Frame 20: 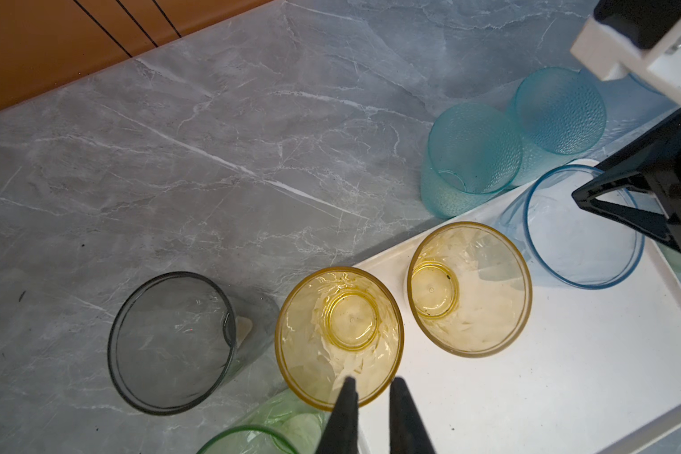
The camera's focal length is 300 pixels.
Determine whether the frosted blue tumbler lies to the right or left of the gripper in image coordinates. right
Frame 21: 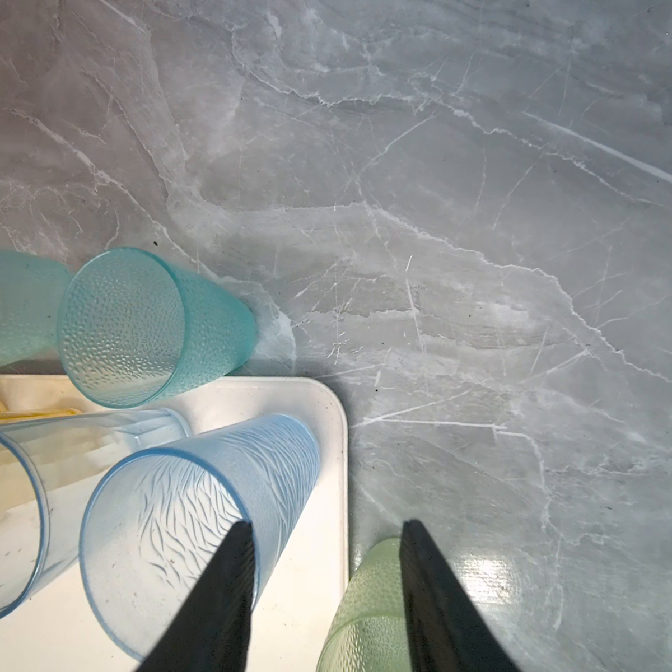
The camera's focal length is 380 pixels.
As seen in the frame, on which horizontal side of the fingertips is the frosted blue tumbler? left
